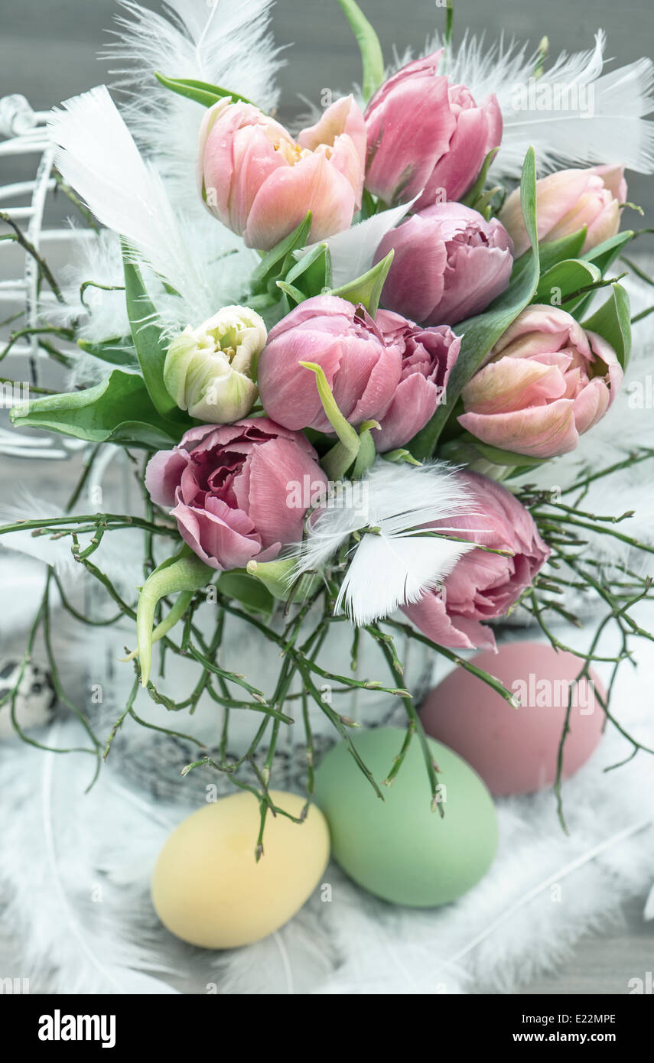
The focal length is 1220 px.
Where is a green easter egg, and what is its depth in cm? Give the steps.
Pixel: (408, 820)
Opposite edges: (324, 757), (479, 878)
Size in the image = √((479 - 324)² + (878 - 757)²) = 197 px
True size ≈ 6.2 cm
Depth = focal length · true size / size in the image = 1220 · 6.2 / 197 = 38.4 cm
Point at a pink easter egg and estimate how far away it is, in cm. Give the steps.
Pixel: (522, 727)
Opposite edges: (424, 723), (601, 710)
Size in the image = √((601 - 424)² + (723 - 710)²) = 177 px
True size ≈ 6.1 cm
Depth = focal length · true size / size in the image = 1220 · 6.1 / 177 = 42.0 cm
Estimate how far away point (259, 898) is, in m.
0.361
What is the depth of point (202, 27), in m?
0.330
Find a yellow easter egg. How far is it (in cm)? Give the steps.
Pixel: (231, 872)
Opposite edges: (158, 915), (324, 822)
Size in the image = √((324 - 158)² + (915 - 822)²) = 190 px
True size ≈ 5.7 cm
Depth = focal length · true size / size in the image = 1220 · 5.7 / 190 = 36.6 cm
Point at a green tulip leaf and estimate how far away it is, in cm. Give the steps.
Pixel: (488, 320)
Opposite edges: (422, 458), (533, 150)
Size in the image = √((533 - 422)² + (458 - 150)²) = 327 px
True size ≈ 8.3 cm
Depth = focal length · true size / size in the image = 1220 · 8.3 / 327 = 31.0 cm
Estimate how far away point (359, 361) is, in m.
0.276
